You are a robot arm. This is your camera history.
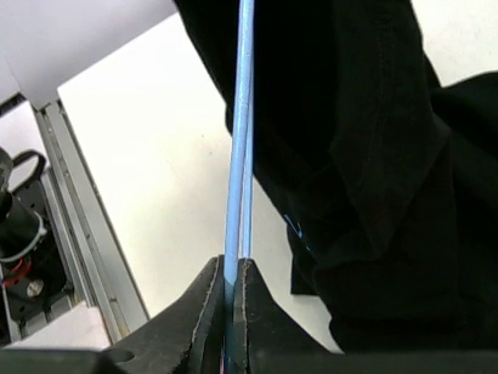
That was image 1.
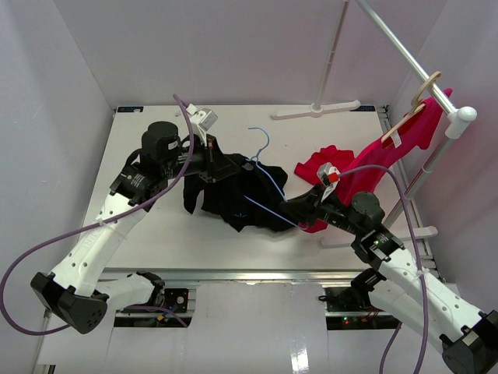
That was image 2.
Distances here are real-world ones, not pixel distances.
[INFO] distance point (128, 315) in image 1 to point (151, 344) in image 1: 39cm
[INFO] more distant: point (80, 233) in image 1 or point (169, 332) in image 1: point (80, 233) in image 1
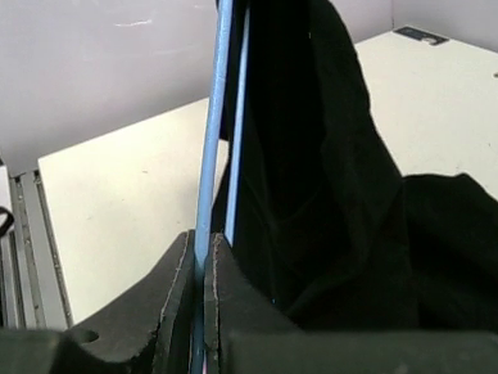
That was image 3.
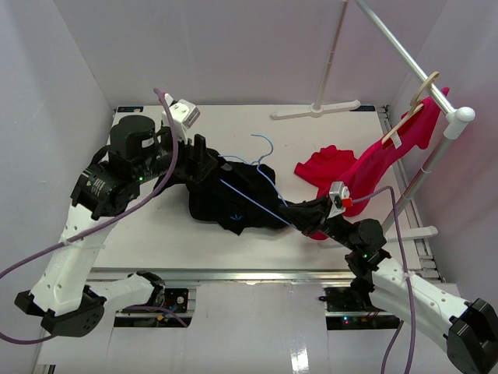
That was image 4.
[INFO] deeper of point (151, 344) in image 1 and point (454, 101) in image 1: point (454, 101) in image 1
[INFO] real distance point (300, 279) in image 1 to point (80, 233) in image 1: 28cm
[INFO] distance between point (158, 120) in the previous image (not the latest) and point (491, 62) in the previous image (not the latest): 51cm
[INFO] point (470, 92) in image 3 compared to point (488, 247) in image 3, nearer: point (488, 247) in image 3
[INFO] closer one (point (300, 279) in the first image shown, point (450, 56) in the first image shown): point (300, 279) in the first image shown
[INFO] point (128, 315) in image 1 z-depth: 44cm
